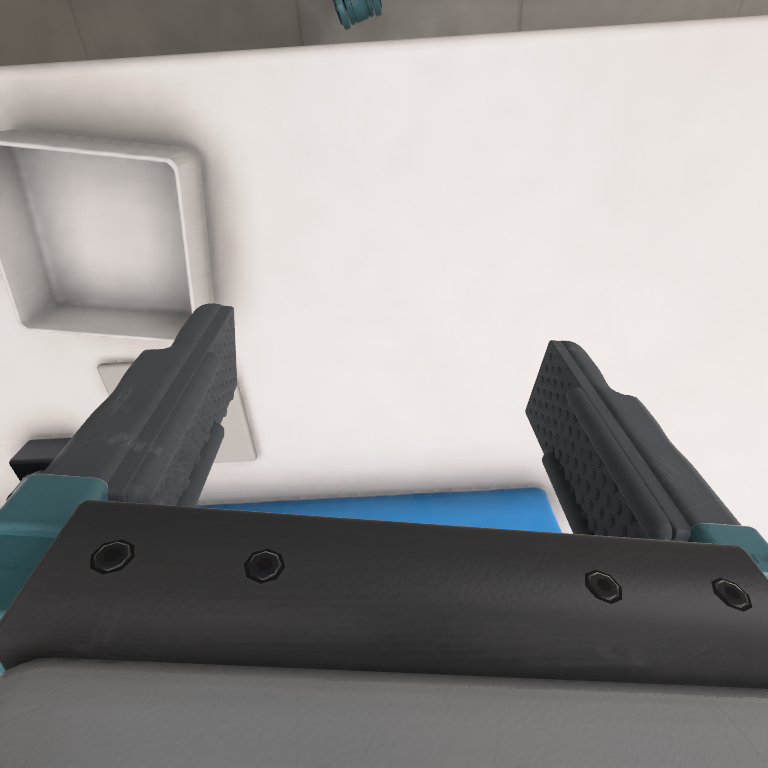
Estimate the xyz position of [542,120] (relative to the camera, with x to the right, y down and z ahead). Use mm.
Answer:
(109, -182, 336)

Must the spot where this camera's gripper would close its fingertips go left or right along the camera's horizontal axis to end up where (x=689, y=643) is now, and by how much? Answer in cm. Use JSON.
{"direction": "right", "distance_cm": 3.4}

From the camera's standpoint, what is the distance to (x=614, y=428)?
0.112m

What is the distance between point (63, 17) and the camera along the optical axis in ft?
2.860

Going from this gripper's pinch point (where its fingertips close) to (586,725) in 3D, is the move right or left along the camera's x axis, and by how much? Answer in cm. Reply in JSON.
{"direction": "right", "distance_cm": 1.8}

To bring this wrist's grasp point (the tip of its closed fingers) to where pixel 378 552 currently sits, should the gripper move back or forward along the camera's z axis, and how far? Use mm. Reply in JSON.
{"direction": "back", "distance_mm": 90}

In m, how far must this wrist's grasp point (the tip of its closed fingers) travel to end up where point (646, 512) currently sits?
0.084

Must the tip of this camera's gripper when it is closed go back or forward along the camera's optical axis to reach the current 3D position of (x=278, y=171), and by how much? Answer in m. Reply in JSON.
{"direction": "forward", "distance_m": 0.197}

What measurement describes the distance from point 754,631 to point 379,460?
0.447 m

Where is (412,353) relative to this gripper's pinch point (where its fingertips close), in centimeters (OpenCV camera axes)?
(2.4, -2.0, 28.0)

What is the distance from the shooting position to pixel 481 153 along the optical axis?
0.346 meters

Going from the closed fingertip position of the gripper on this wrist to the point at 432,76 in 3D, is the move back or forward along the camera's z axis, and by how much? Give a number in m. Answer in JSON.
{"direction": "forward", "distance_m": 0.167}

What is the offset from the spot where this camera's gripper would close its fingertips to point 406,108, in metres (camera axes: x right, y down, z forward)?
(0.013, -0.180, 0.177)

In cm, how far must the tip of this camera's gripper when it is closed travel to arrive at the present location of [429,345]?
28.0

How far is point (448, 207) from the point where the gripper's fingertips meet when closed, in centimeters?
25.2

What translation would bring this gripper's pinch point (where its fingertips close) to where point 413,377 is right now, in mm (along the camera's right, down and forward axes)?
(25, 1, 294)

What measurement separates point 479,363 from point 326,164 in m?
0.210

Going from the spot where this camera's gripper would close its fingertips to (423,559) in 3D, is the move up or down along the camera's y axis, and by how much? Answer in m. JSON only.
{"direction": "down", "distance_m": 0.029}

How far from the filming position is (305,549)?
2.44 inches
